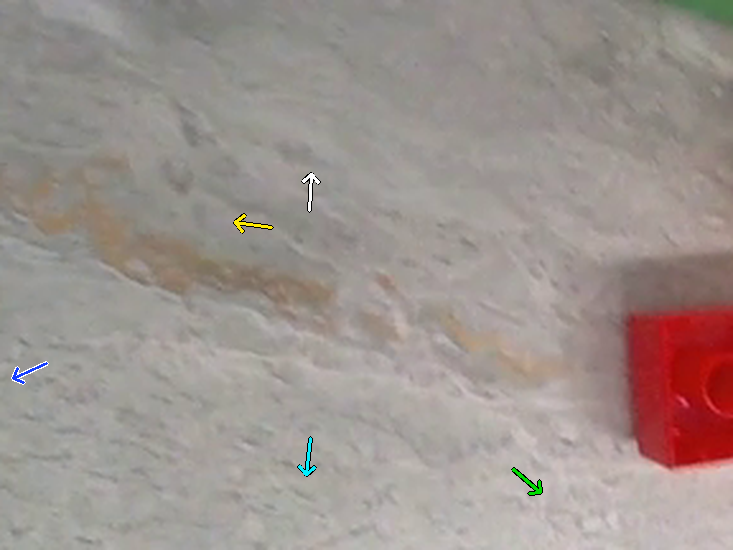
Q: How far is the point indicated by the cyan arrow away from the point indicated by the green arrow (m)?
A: 0.051
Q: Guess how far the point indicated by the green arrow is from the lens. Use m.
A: 0.218
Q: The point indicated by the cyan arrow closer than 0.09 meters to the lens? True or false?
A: false
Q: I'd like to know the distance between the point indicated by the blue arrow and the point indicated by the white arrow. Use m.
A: 0.071
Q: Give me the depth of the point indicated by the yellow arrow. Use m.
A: 0.212
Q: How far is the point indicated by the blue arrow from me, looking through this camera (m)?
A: 0.209
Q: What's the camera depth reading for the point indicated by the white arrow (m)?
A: 0.214
